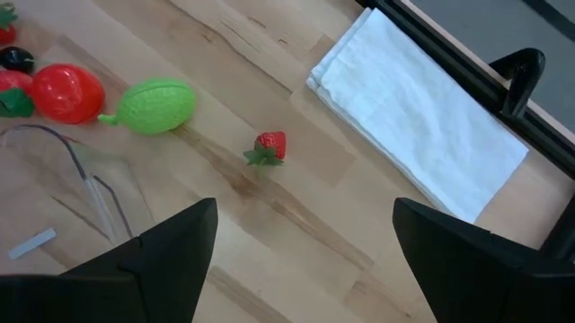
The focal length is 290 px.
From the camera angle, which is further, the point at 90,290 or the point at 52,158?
the point at 52,158

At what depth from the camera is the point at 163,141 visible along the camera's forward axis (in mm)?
297

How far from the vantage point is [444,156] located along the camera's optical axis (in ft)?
1.03

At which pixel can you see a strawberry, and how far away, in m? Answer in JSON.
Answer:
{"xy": [269, 146], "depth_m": 0.274}

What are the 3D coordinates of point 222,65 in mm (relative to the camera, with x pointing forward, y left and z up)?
(307, 67, 101)

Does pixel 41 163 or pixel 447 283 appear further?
pixel 41 163

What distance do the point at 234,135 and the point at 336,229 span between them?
0.14 m

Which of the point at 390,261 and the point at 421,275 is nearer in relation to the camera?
the point at 421,275

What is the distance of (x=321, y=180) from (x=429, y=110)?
0.14 meters

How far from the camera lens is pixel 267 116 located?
1.011 ft

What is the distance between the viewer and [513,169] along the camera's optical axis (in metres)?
0.32

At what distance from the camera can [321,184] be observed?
1.013ft

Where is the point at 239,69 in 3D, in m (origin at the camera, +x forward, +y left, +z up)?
(0.309, 0.049, 0.097)

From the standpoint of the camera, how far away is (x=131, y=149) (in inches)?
11.56

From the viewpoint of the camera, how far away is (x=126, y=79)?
0.30 metres

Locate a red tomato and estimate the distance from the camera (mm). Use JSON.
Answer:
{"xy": [67, 92], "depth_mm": 254}

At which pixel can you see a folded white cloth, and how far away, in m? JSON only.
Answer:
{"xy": [418, 112], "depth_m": 0.316}

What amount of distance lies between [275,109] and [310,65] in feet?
0.20

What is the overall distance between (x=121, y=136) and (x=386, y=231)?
11.46 inches

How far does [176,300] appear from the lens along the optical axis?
69 mm

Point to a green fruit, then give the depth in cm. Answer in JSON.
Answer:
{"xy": [156, 106], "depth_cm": 25.6}
